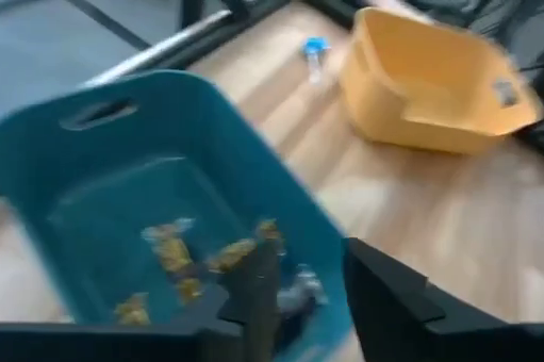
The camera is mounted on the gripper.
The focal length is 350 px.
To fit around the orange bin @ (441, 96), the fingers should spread 9 inches.
